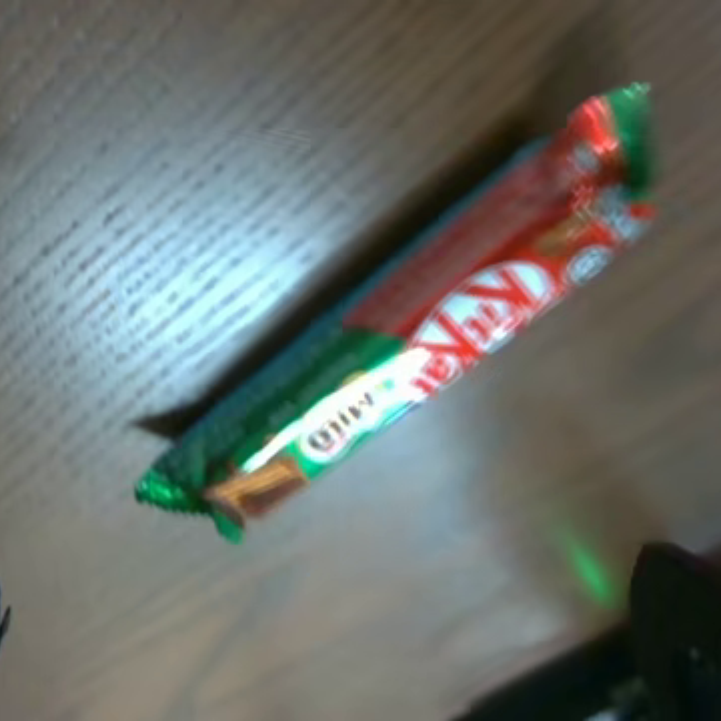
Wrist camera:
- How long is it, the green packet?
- 13.2 centimeters
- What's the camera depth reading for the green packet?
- 13.4 centimeters
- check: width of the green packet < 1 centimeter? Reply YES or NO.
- NO
